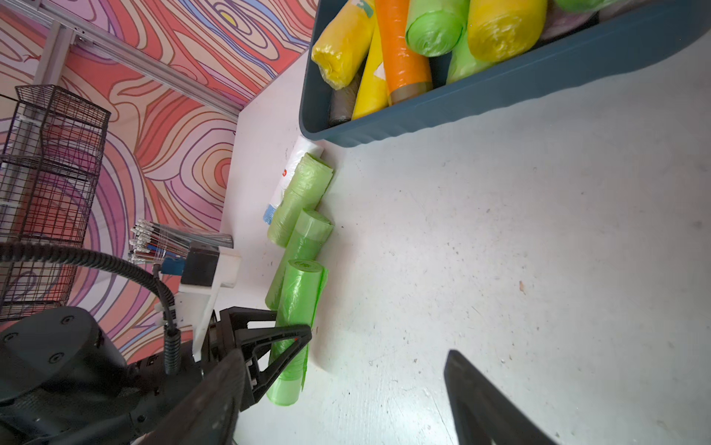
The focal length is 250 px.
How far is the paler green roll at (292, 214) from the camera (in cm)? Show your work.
Actual span ≈ 13.8 cm
Endpoints: (277, 245), (320, 159)
Span in pixels = √((320 - 277)² + (245 - 159)²) = 96 px
Depth = focal length · actual span / span in pixels = 250 · 13.8 / 96 = 35.9 cm
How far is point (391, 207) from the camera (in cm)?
29.3
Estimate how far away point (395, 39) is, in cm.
24.8
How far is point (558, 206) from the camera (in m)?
0.186
